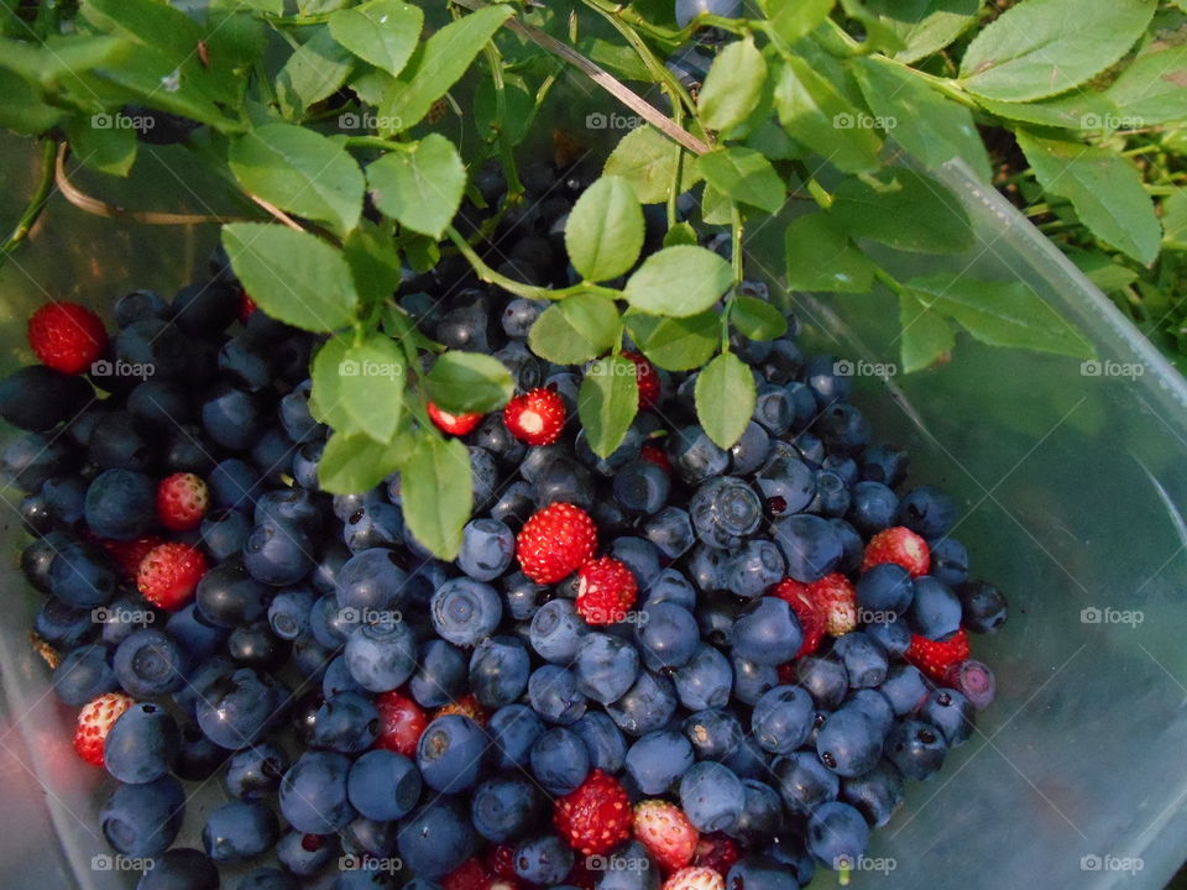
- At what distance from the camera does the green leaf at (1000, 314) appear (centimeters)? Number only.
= 15.6
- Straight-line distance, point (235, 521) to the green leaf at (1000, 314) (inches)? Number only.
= 4.7
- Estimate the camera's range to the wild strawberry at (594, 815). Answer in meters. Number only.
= 0.195
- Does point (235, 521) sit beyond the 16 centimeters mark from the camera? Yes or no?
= Yes.
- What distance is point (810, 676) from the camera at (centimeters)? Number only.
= 20.4
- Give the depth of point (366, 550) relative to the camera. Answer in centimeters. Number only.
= 20.4
